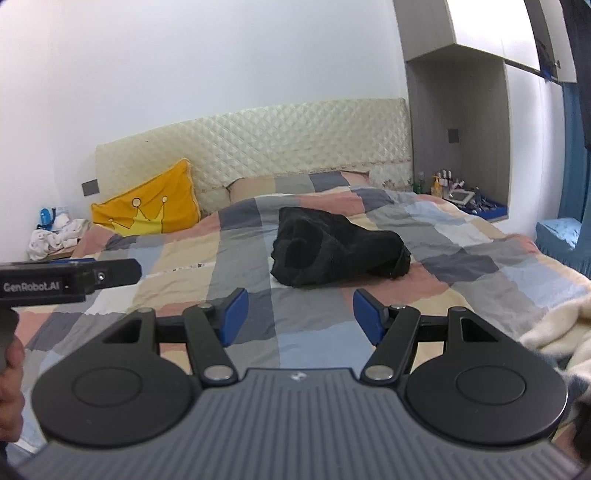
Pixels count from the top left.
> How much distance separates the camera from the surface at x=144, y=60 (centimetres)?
113.3 cm
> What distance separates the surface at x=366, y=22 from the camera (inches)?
47.7 in
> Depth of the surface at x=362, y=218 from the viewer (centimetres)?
102.6 cm
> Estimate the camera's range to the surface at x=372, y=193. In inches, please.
44.3 in
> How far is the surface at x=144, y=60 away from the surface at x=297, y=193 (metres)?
1.193 m
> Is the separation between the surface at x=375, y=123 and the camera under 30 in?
Nope
